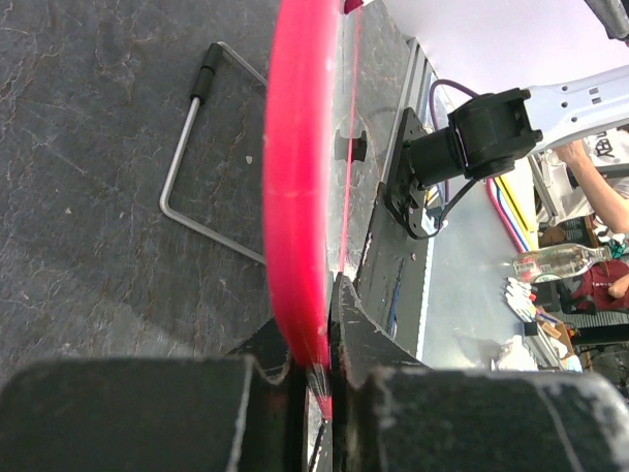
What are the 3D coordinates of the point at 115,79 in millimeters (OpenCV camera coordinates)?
(-116, -92, 237)

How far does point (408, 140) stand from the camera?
52.5 centimetres

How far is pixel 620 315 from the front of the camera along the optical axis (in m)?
3.63

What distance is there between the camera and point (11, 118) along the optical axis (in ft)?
0.63

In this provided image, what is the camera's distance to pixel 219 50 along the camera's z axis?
0.31 m

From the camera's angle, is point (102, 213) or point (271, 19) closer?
point (102, 213)

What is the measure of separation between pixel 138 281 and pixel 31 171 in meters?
0.07

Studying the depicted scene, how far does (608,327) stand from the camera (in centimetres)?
374.2

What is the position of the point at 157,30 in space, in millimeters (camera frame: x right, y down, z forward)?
(-104, -137, 269)

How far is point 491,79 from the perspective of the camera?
0.73 m

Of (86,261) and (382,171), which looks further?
(382,171)

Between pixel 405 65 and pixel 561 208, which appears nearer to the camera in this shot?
pixel 405 65

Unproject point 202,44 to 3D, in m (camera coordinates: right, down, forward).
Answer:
(-0.082, -0.141, 0.299)

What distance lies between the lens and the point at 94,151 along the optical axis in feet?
0.71

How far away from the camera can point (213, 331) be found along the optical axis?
248 mm

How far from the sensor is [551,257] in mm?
775

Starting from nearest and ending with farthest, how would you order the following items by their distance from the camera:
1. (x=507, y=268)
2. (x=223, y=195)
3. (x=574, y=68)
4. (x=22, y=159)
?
(x=22, y=159) → (x=223, y=195) → (x=574, y=68) → (x=507, y=268)

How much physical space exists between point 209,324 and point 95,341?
2.57 inches

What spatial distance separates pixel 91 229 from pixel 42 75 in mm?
82

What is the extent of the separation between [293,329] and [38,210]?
178mm

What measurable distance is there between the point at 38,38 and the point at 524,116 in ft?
1.36

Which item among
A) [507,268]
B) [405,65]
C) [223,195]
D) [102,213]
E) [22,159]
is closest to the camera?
[22,159]

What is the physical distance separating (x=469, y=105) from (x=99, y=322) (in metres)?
0.40
